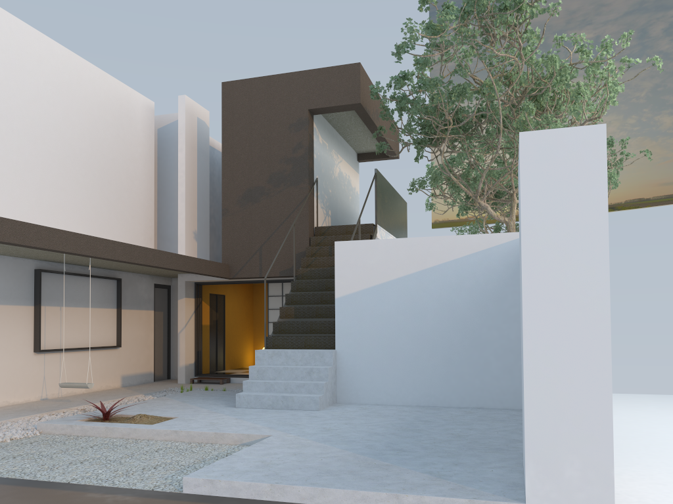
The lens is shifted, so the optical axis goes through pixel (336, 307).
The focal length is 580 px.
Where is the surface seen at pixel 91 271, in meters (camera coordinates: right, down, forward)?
(-4.29, -0.62, 10.18)

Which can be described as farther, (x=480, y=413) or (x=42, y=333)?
(x=42, y=333)

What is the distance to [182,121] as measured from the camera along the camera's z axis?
1167 centimetres

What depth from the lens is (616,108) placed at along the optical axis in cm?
1904

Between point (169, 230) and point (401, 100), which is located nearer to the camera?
point (401, 100)

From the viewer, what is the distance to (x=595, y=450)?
3.36m

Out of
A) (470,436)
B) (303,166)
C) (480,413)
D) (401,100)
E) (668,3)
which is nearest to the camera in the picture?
(470,436)

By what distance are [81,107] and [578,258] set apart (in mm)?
9345

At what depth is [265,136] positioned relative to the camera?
1079cm

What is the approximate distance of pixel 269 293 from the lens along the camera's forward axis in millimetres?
11515

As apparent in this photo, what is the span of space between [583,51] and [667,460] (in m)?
5.69

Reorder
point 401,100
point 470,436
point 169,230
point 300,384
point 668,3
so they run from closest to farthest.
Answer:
point 470,436
point 300,384
point 401,100
point 169,230
point 668,3

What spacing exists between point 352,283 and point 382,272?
0.44 metres

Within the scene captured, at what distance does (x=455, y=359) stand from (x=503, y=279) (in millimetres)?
1188

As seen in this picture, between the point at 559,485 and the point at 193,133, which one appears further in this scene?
the point at 193,133

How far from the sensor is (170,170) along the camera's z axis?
12662mm

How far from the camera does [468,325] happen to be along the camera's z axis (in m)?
7.53

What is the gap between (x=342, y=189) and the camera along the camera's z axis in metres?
12.6

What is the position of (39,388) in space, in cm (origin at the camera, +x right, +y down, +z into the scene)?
(-462, 128, 901)

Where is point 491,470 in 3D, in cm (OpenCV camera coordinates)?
(114, 120, 425)

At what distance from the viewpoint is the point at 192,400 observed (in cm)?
839

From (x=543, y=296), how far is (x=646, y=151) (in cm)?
1337

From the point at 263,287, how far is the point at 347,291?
6.78 metres
